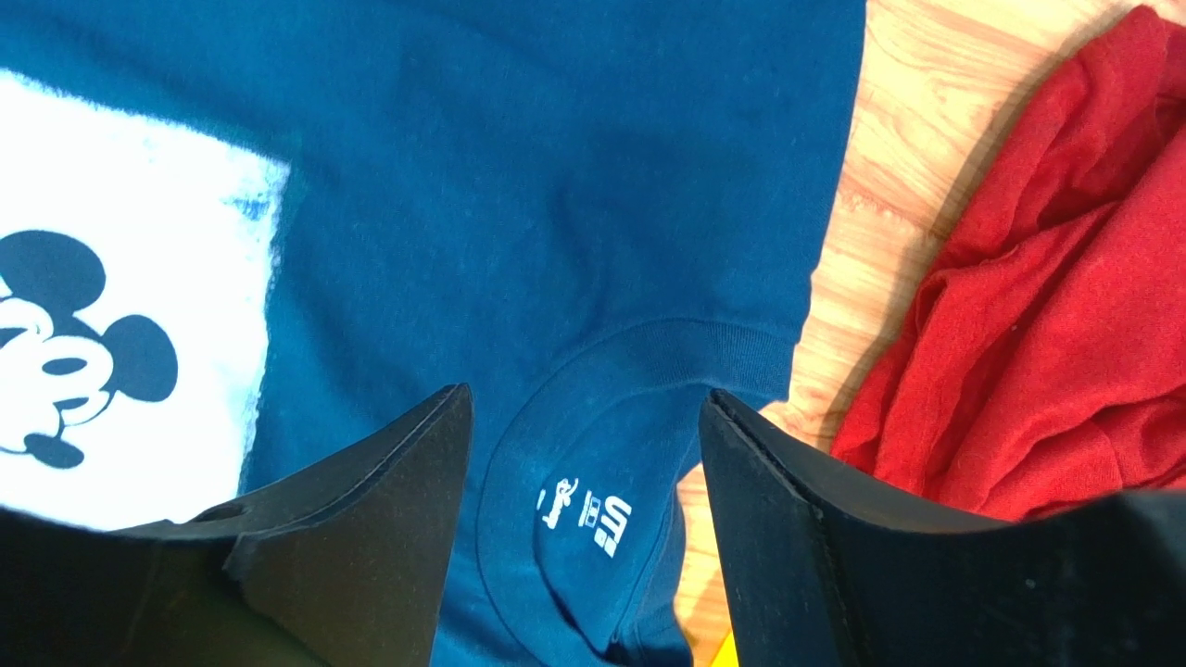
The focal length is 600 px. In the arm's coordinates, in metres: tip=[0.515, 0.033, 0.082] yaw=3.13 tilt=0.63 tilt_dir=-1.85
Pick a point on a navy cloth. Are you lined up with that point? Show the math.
Navy cloth: at (566, 158)
Going straight down, the gripper lands at: (553, 335)
Gap right in the image ≈ 0.006 m
Gap up in the image ≈ 0.058 m
Image right, in the arm's axes = (cos(yaw), sin(yaw)) = (cos(3.13), sin(3.13)) = (-1.000, 0.012)
Image up, in the arm's axes = (-sin(yaw), cos(yaw)) = (-0.012, -1.000)
Move = gap right × image right + gap up × image up = 0.006 × (-1.000, 0.012) + 0.058 × (-0.012, -1.000) = (-0.007, -0.058) m
Target = tip + move = (0.515, 0.033) + (-0.007, -0.058) = (0.508, -0.025) m
Length of the move = √((-0.007)² + (-0.058)²) = 0.058 m
Lined up (within 0.02 m)? 0.058 ≥ 0.02, so no
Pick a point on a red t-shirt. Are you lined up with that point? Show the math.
Red t-shirt: at (1015, 418)
Going straight down, the gripper lands at: (553, 335)
Gap right in the image ≈ 0.157 m
Gap up in the image ≈ -0.031 m
Image right, in the arm's axes = (cos(yaw), sin(yaw)) = (cos(3.13), sin(3.13)) = (-1.000, 0.012)
Image up, in the arm's axes = (-sin(yaw), cos(yaw)) = (-0.012, -1.000)
Move = gap right × image right + gap up × image up = 0.157 × (-1.000, 0.012) + (-0.031) × (-0.012, -1.000) = (-0.157, 0.033) m
Target = tip + move = (0.515, 0.033) + (-0.157, 0.033) = (0.358, 0.066) m
Length of the move = √((-0.157)² + 0.033²) = 0.160 m
Lined up (within 0.02 m)? 0.160 ≥ 0.02, so no
